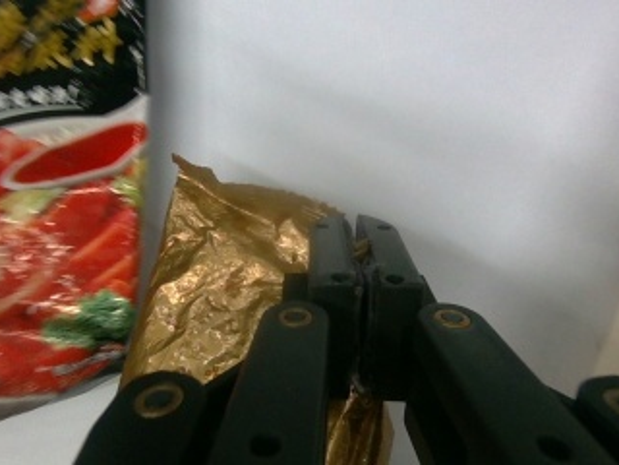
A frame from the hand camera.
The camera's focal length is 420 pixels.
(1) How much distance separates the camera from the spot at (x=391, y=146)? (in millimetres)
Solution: That's 165 millimetres.
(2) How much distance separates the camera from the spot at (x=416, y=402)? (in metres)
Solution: The camera is 0.076 metres from the spot at (x=416, y=402).
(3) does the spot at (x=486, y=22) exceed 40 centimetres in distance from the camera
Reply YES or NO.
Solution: NO
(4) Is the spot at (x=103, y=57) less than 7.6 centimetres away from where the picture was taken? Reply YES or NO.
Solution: NO
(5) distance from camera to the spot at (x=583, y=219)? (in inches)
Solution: Close to 6.0 inches.
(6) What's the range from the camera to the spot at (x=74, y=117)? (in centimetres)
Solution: Its depth is about 15.2 centimetres.
